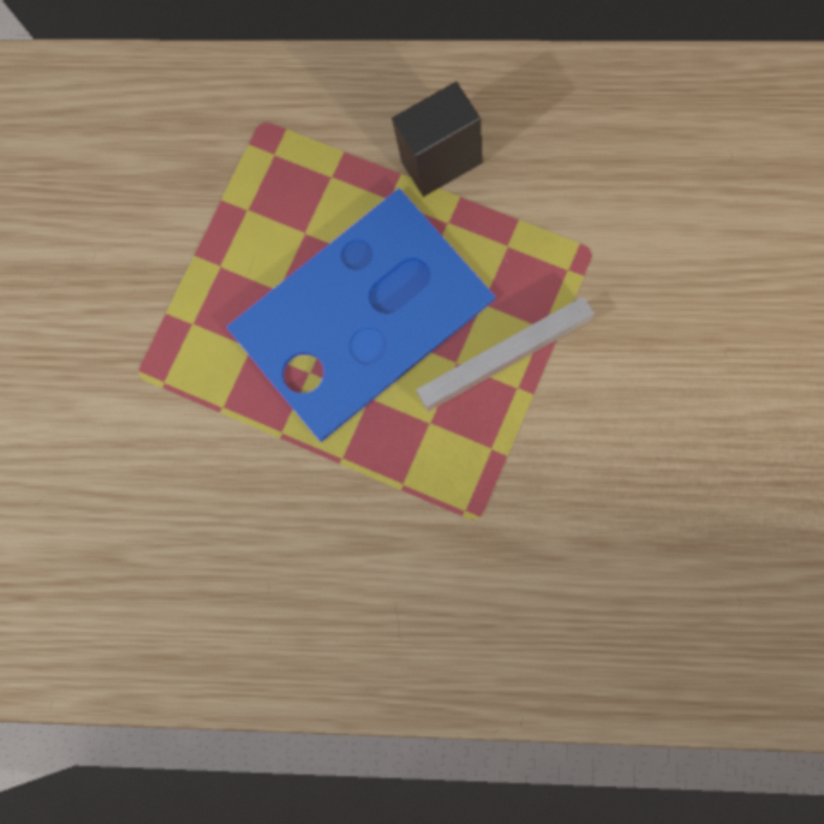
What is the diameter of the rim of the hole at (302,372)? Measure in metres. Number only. 0.037
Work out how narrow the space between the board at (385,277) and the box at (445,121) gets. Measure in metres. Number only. 0.012
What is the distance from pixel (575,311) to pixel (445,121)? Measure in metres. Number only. 0.192
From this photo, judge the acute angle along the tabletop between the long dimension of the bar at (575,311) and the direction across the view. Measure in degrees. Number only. 29
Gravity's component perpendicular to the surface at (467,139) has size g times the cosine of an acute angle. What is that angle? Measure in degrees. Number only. 90
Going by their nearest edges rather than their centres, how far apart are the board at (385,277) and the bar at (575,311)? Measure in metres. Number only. 0.022
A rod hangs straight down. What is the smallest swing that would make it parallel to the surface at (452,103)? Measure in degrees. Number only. 90
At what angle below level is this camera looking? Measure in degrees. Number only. 78
